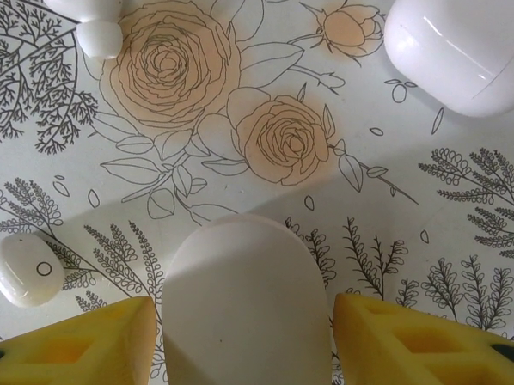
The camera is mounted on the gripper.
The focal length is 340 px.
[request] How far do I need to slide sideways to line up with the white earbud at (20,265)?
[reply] 60 mm left
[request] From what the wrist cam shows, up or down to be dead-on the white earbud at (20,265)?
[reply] up
